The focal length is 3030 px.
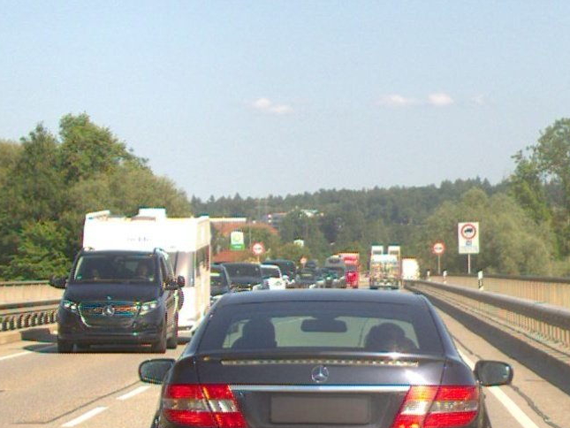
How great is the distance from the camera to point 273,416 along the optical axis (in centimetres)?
1367

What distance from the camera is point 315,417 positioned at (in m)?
13.7

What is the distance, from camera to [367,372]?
13.8 metres

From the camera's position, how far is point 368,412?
13668 millimetres

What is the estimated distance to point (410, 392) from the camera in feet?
44.9

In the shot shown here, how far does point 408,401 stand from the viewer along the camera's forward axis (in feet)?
44.9
